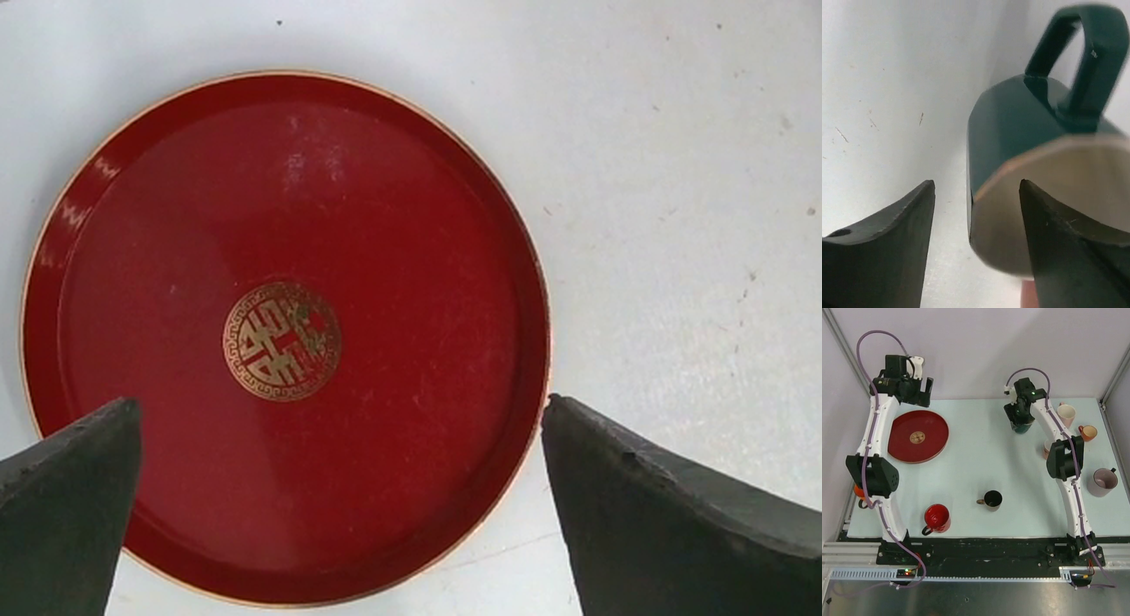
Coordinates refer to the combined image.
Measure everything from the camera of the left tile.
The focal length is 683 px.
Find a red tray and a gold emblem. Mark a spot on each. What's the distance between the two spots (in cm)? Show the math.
Red tray: pixel (363, 171), depth ≈ 39.4 cm
Gold emblem: pixel (285, 339), depth ≈ 40.4 cm
Gap in the image plane ≈ 10.8 cm
Depth gap = 40.4 - 39.4 = 1.0 cm
Straight-line distance = √(gap in the image plane² + depth gap²) = √(10.8² + 1.0²) = 10.8 cm
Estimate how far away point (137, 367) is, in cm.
41.4
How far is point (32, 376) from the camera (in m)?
0.401
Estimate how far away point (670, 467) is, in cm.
10.2
